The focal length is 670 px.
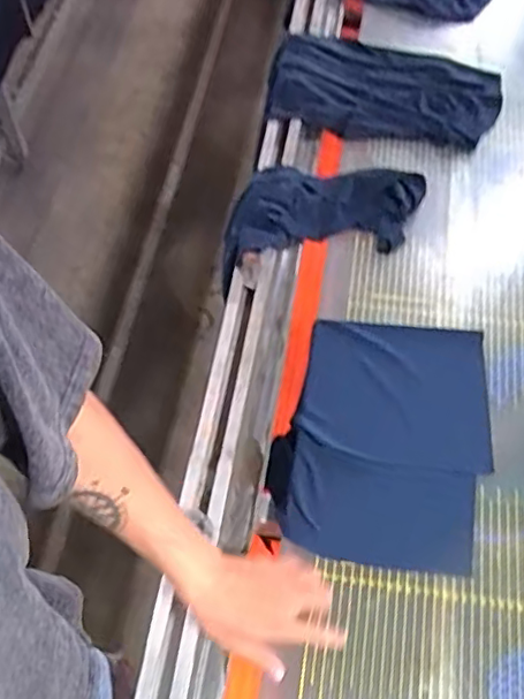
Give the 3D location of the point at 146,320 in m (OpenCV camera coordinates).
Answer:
(-0.345, -0.063, 2.041)

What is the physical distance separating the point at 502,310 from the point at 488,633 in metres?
0.45

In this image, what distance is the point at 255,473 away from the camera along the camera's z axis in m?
0.78

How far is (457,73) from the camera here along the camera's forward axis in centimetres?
124.1

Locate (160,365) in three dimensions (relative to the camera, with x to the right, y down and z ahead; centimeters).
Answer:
(-29.9, 6.6, 198.0)

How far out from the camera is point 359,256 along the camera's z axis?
0.98 metres

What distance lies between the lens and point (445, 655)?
2.101ft

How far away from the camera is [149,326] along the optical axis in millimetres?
2031

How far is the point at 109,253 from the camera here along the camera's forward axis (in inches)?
83.51

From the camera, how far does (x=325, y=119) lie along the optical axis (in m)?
1.17

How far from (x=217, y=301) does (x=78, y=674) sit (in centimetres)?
140.6

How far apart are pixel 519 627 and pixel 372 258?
53.2cm

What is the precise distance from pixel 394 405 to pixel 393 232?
276 mm

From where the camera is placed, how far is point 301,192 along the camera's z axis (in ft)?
3.37

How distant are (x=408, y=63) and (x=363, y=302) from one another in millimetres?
458

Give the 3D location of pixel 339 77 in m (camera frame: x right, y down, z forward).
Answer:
(0.119, -0.404, 1.183)

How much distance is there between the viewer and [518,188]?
1.15 meters

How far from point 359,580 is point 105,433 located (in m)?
0.34
